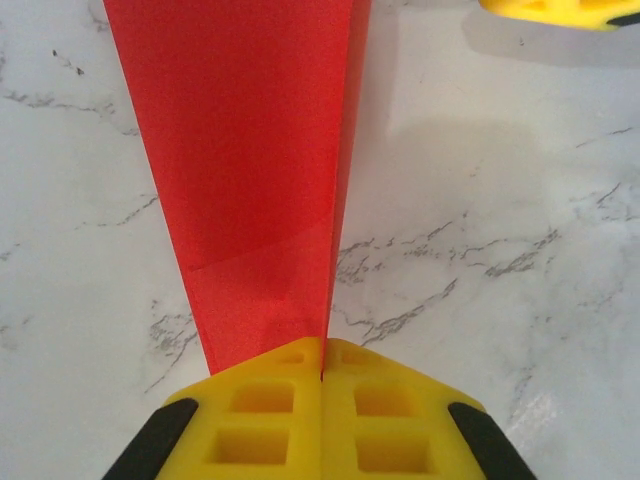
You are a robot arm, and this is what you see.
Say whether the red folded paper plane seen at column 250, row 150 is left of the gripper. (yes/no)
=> yes
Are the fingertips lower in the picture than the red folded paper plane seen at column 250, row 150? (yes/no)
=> yes
